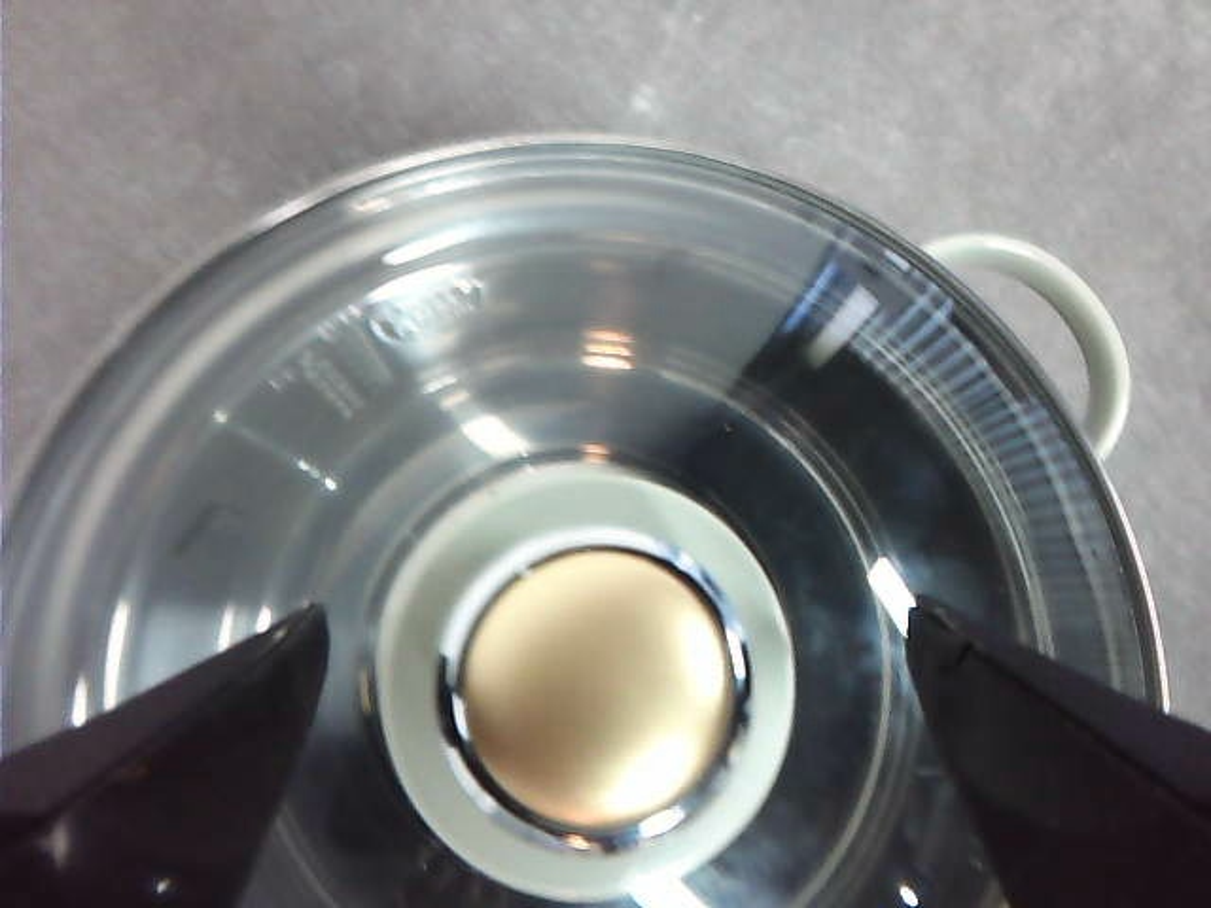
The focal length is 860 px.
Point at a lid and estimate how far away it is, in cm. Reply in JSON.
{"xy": [489, 369], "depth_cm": 22.3}
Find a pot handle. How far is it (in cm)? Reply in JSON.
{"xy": [1018, 260], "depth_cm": 23.1}
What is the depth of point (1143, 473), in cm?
34.8
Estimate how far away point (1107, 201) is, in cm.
37.0
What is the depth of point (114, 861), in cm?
8.3
